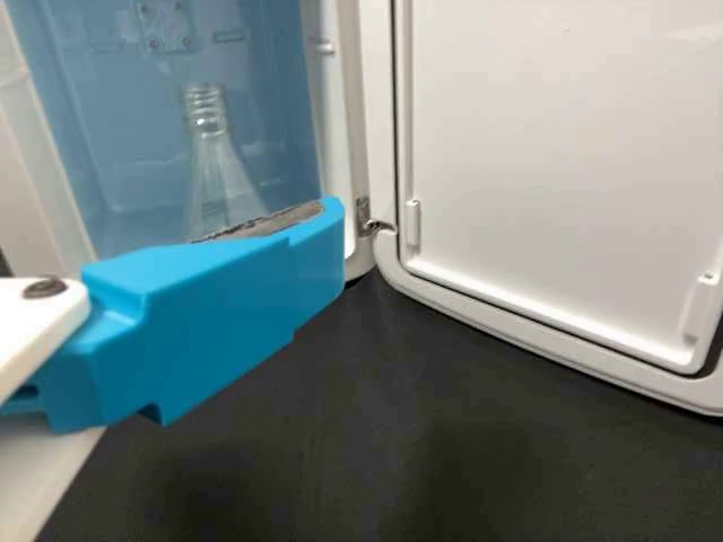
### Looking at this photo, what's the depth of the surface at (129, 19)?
~473 mm

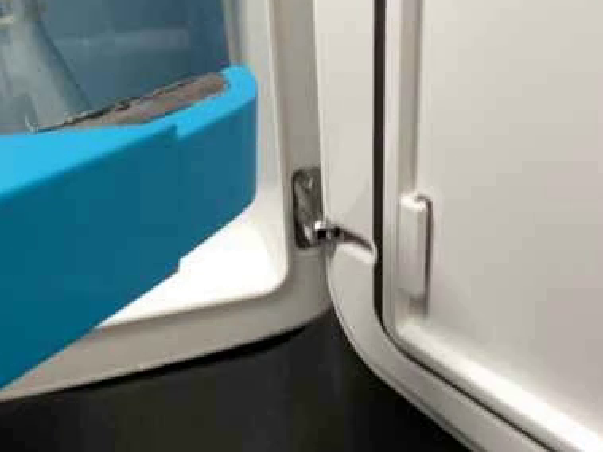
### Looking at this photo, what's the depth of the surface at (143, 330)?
~269 mm

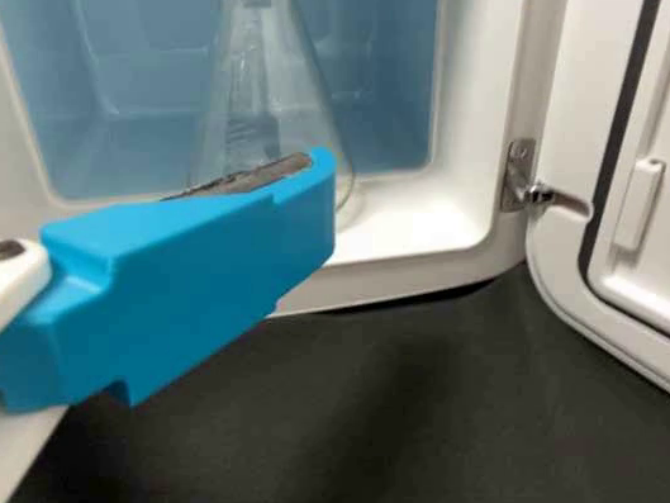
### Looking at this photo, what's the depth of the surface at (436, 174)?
~302 mm

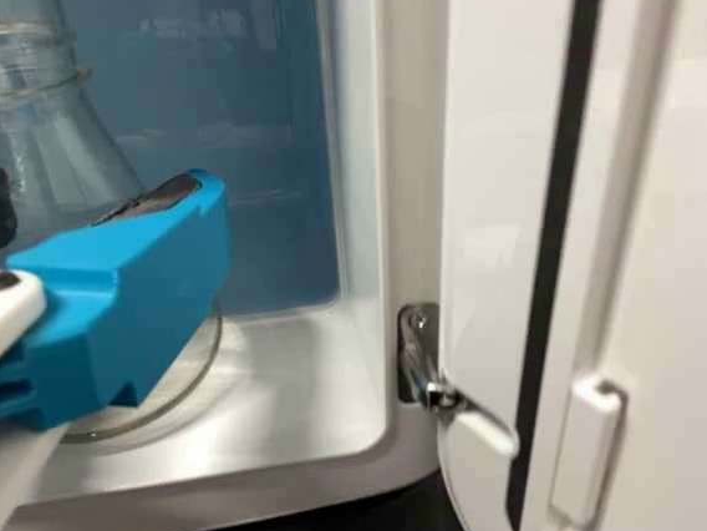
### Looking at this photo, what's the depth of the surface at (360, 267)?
~173 mm

